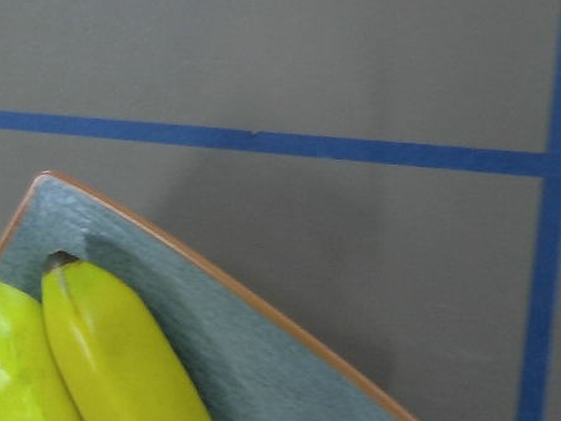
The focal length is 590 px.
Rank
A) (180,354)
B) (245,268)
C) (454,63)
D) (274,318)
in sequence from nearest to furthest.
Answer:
(274,318)
(180,354)
(454,63)
(245,268)

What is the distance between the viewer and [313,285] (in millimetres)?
268

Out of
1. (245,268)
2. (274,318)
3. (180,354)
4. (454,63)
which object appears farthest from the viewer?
(245,268)

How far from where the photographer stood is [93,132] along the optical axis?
30.6cm

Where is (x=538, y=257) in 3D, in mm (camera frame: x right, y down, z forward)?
(105, 19, 243)

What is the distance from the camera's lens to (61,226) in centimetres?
23.6

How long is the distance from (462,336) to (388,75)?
11.7 centimetres

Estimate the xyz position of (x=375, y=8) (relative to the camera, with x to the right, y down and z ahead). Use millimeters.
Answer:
(44, -93, 268)

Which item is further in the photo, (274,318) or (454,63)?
(454,63)

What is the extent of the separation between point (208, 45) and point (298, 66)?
0.160ft

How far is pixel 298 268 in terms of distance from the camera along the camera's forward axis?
0.888ft

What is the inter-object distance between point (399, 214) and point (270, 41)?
4.06 inches

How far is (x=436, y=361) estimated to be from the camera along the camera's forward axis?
0.827ft

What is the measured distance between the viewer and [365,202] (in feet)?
0.867

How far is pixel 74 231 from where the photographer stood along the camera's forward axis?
0.236 meters

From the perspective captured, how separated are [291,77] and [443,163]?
3.19 inches

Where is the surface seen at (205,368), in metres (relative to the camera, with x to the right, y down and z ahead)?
(-0.029, 0.061, 0.234)

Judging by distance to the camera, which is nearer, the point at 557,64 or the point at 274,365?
the point at 274,365

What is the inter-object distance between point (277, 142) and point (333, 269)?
2.55 inches

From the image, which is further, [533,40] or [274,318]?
[533,40]

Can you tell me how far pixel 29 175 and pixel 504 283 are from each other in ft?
0.792

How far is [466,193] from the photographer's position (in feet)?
0.829

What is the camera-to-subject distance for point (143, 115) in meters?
0.298
